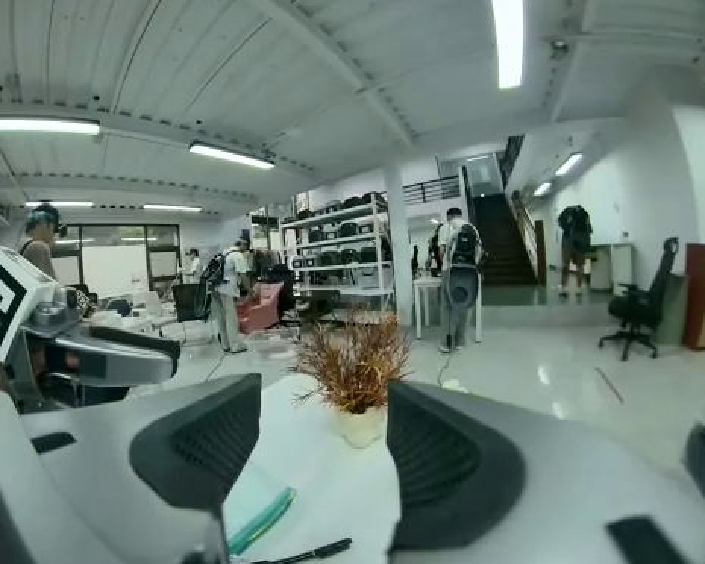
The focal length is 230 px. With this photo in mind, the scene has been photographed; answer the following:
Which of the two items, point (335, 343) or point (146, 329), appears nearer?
point (335, 343)

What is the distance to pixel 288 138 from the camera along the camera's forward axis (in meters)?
2.675

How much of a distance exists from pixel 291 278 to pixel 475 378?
2.732 meters

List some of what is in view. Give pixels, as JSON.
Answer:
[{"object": "pouch", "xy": [255, 514]}]

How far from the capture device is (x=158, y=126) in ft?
5.465

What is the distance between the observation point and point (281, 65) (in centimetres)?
144.5

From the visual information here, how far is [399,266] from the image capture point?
339.0cm

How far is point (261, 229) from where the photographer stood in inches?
179.43

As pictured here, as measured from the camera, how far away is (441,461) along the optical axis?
6.1 cm

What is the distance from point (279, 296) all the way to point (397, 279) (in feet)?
5.764

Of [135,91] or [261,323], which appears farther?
[261,323]

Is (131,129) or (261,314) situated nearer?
(131,129)

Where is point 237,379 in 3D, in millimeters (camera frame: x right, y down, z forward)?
(-48, 43, 87)

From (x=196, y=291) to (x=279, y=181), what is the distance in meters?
2.508

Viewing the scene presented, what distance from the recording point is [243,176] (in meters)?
3.527

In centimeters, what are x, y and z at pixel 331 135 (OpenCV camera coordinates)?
(-24.3, -197.8, 277.3)

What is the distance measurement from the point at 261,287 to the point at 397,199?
2.384 metres

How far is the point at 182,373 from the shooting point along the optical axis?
6.635 ft
